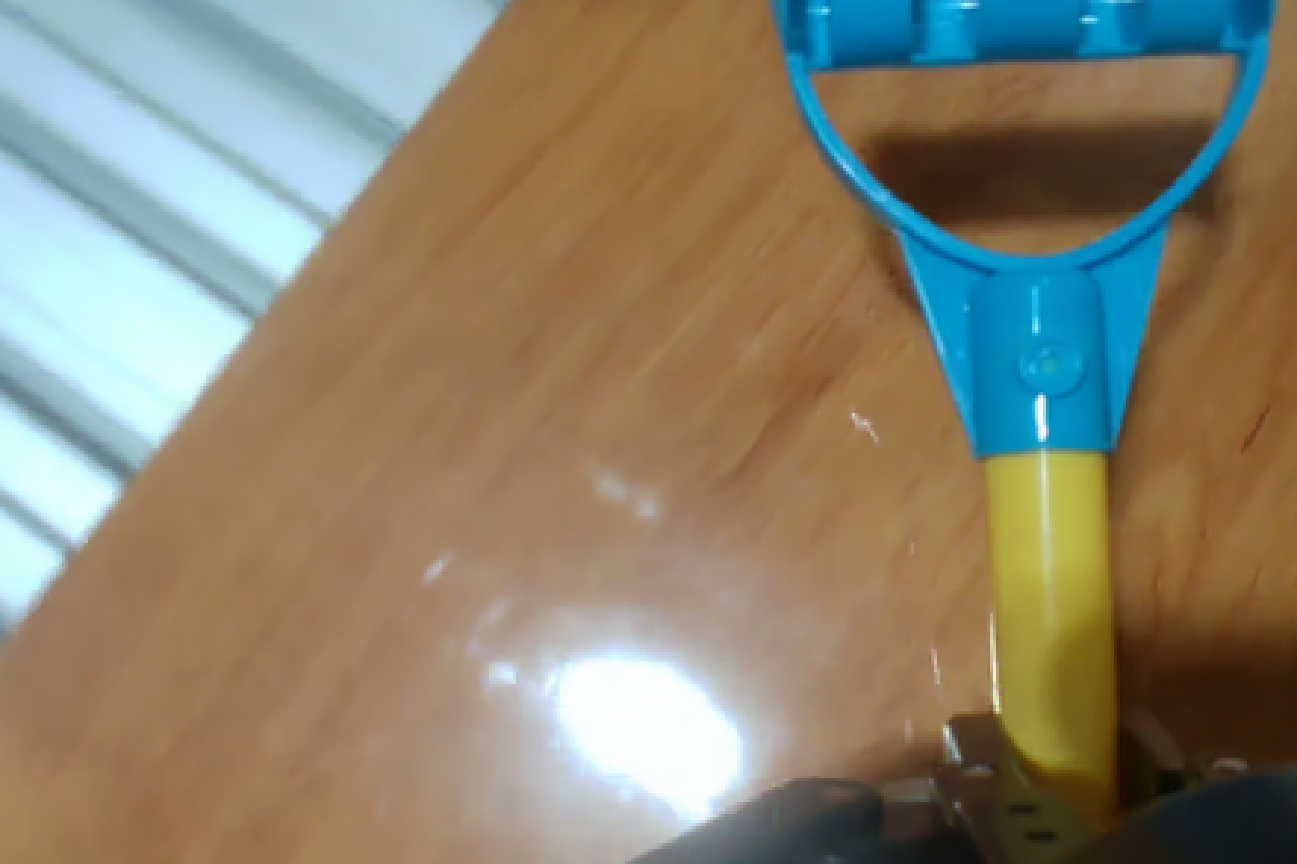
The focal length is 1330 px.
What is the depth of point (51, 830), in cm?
27.3
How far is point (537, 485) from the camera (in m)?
0.28
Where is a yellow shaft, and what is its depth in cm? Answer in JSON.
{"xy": [1050, 579], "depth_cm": 17.0}
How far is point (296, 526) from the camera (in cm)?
28.4
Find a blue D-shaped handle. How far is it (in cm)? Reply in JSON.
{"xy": [1039, 299], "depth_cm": 17.1}
